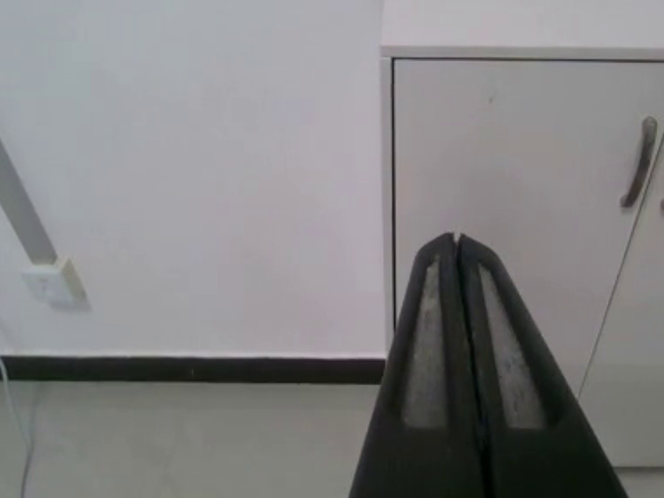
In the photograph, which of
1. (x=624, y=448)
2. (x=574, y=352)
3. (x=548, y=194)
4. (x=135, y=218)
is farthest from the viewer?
(x=135, y=218)

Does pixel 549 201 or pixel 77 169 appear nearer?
pixel 549 201

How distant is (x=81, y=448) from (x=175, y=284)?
373mm

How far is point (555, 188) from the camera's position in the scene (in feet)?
1.750

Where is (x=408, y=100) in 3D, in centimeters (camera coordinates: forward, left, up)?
(48.8, -6.6, 12.6)

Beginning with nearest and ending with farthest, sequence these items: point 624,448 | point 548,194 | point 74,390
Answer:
1. point 548,194
2. point 624,448
3. point 74,390

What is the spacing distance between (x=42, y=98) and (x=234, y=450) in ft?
2.170

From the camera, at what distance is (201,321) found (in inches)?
43.64

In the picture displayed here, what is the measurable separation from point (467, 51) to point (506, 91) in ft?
0.162

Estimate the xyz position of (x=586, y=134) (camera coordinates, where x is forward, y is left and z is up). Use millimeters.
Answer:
(497, -230, 104)

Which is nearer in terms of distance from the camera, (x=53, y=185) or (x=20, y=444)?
(x=53, y=185)

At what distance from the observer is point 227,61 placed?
799 millimetres

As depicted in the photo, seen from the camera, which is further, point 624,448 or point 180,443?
point 180,443

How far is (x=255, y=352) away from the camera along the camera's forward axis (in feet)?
3.777

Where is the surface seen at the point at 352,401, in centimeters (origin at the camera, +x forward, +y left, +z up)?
(113.9, -4.4, -30.5)

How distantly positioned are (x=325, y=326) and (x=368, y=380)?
0.524ft

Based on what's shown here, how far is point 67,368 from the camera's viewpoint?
121.4cm

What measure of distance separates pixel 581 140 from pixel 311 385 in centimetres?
82.3

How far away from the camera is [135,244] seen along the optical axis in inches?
39.72

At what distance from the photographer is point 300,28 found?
762mm

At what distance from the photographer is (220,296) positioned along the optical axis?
1.065 m

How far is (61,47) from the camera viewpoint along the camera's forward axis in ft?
2.670

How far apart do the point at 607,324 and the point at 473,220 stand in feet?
0.777
